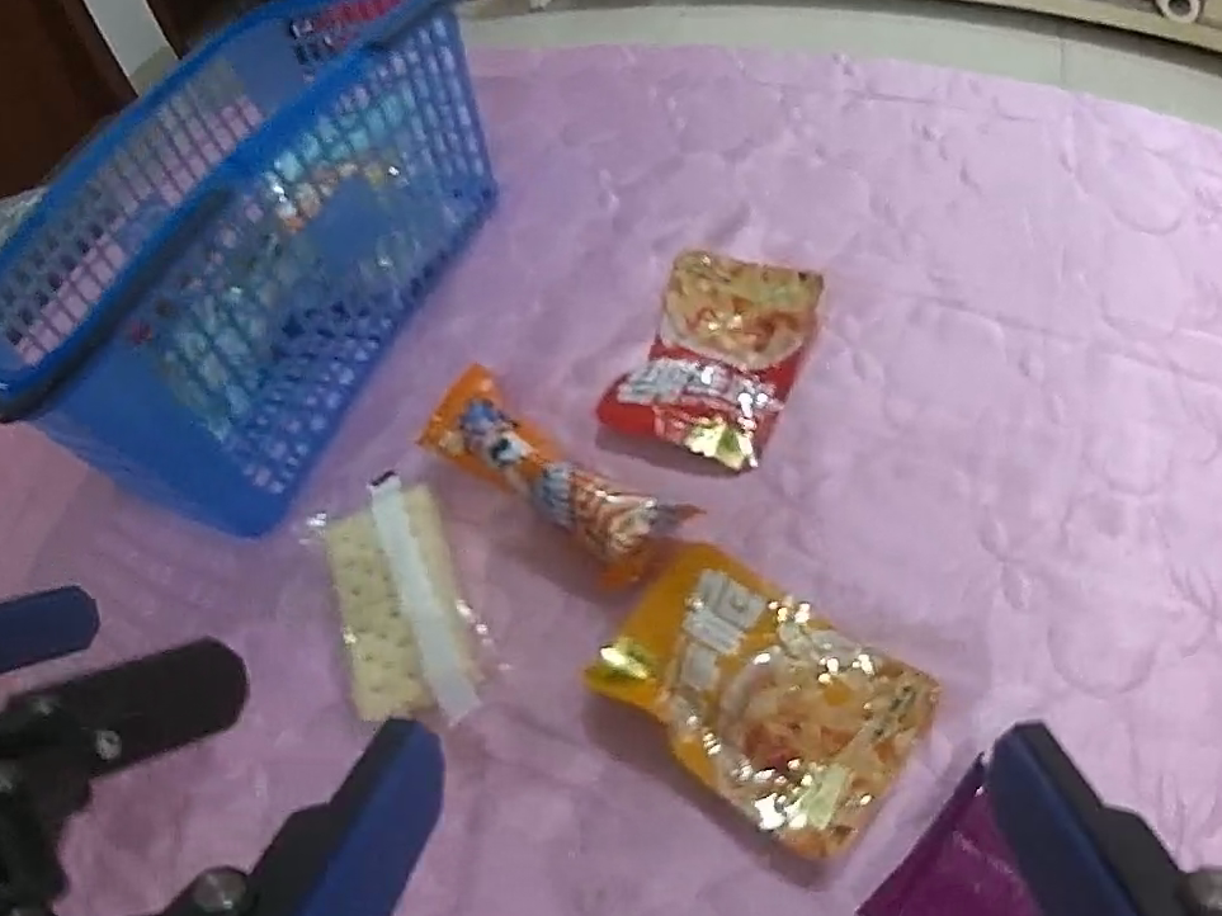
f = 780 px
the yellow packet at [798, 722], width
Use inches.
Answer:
About 2.3 in
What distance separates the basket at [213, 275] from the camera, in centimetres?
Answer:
About 20.1 cm
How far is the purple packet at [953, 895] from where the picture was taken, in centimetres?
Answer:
About 17.2 cm
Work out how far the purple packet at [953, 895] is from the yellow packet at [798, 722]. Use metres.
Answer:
About 0.063 m
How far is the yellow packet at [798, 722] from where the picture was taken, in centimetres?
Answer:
About 20.6 cm
